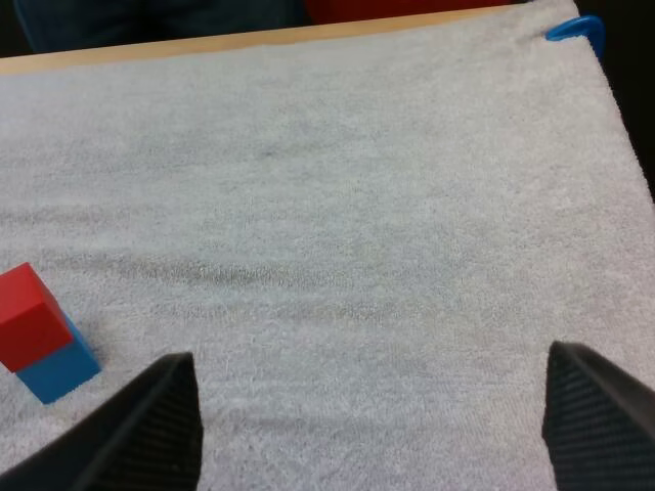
Question: Which is the far one, the spot at pixel (47,299) or the spot at pixel (426,79)?
Answer: Probably the spot at pixel (426,79).

Question: Estimate how far the spot at pixel (426,79) lies from the spot at pixel (47,299) in the physical scene.
Answer: Just about 0.385m.

Question: What's the distance from my viewpoint to the spot at pixel (314,141)?
Answer: It's roughly 0.542m from the lens.

